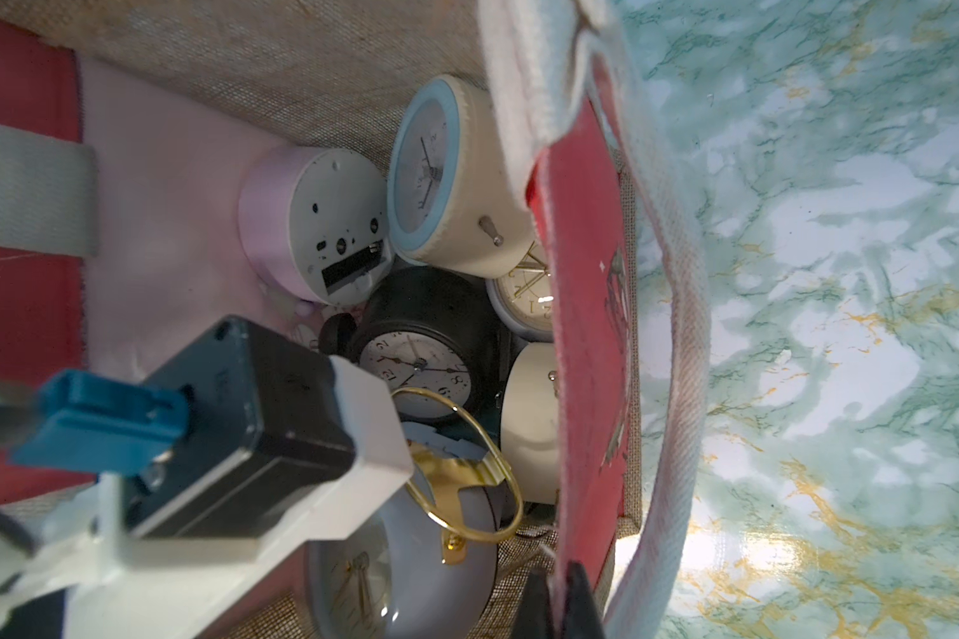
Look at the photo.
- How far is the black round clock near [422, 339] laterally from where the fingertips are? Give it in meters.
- Left by 0.060 m.
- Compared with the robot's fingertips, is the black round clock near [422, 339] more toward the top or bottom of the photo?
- Top.
